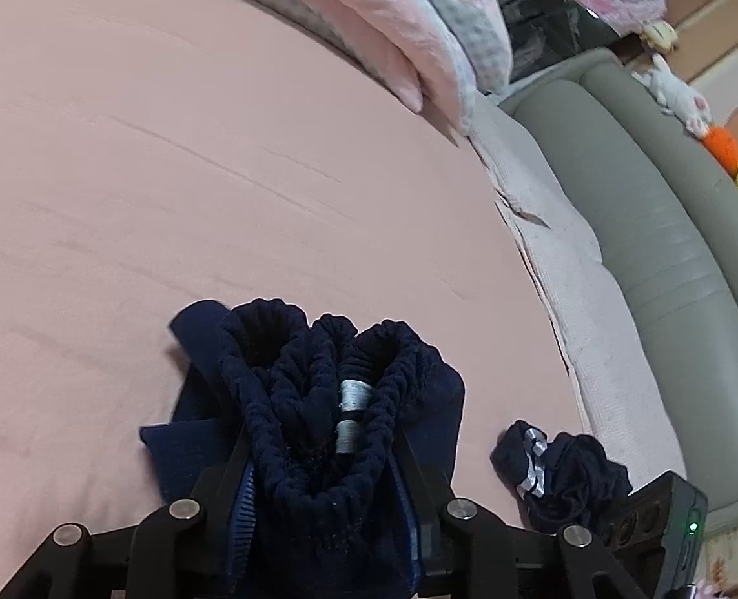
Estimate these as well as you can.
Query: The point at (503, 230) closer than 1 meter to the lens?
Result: Yes
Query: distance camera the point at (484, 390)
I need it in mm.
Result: 366 millimeters
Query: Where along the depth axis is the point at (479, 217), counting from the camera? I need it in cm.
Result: 60.9 centimeters
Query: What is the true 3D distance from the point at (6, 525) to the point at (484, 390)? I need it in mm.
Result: 379 millimeters
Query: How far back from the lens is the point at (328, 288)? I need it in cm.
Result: 28.7 centimeters
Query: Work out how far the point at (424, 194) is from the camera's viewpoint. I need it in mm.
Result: 502 millimeters
